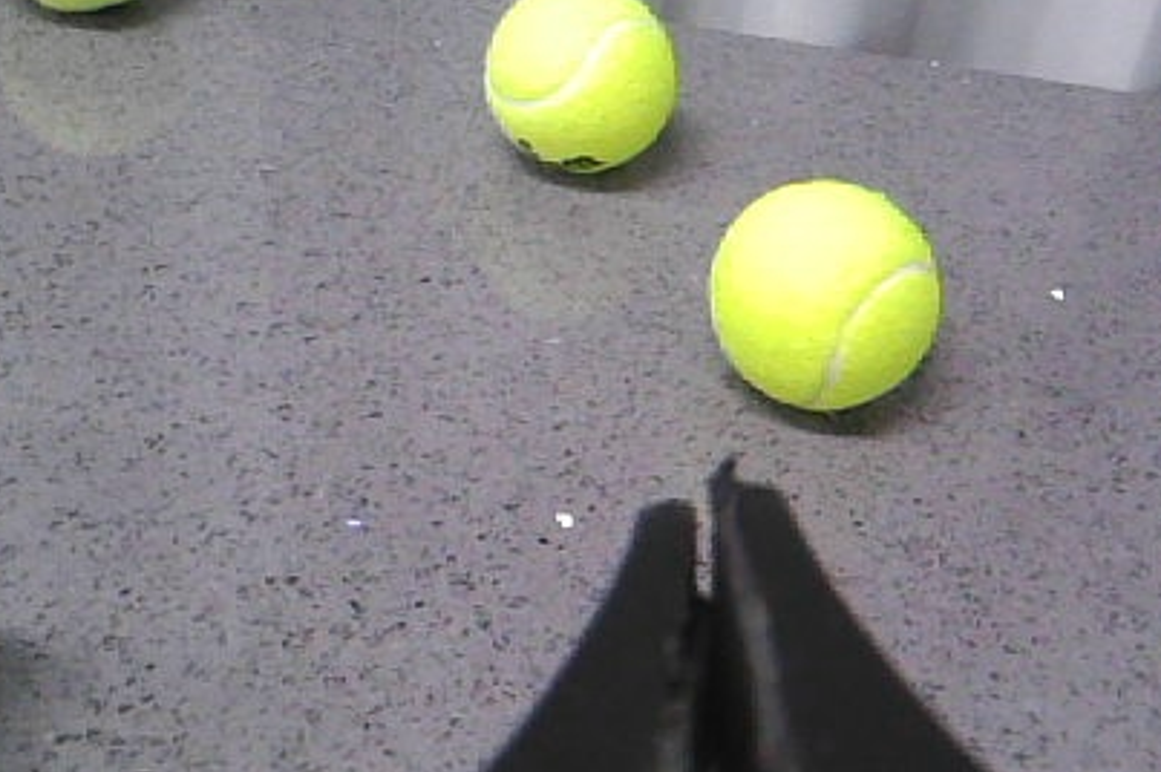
The physical width of the plain yellow ball at (822, 272) comes out to 7 centimeters.
